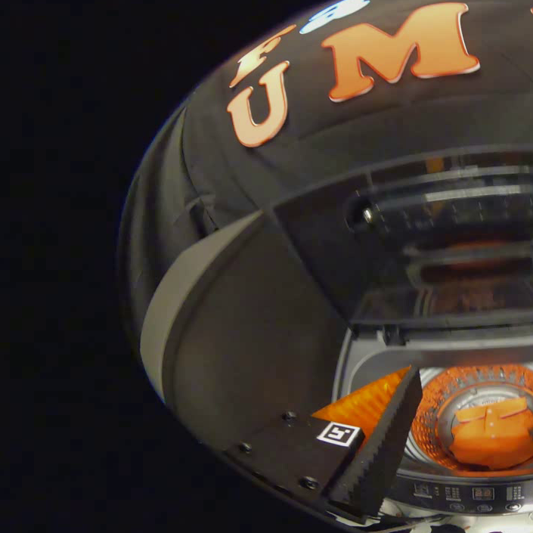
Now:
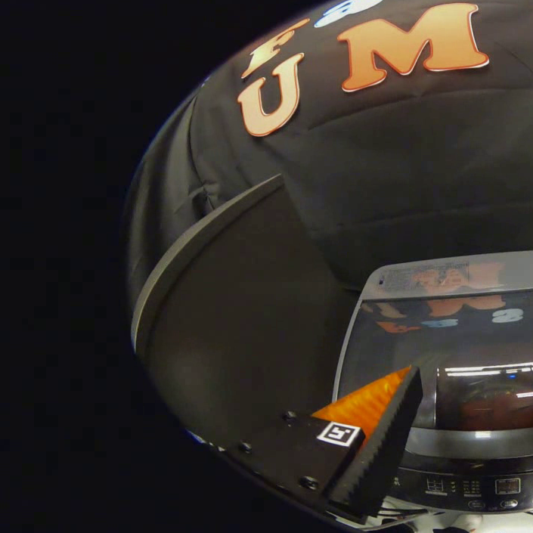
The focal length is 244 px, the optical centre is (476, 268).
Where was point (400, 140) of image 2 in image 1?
[390, 151]
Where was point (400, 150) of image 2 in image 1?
[390, 161]
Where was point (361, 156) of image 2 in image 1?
[351, 167]
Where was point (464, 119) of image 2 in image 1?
[455, 127]
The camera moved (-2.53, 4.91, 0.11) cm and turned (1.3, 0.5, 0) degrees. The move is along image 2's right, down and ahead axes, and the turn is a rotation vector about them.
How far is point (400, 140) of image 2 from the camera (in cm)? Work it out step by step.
In image 1: (390, 151)
Lens distortion: too large to triangulate
Depth by eye ≈ 52.6 cm
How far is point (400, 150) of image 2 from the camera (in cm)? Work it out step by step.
In image 1: (390, 161)
Lens distortion: too large to triangulate
Depth by eye ≈ 54.6 cm
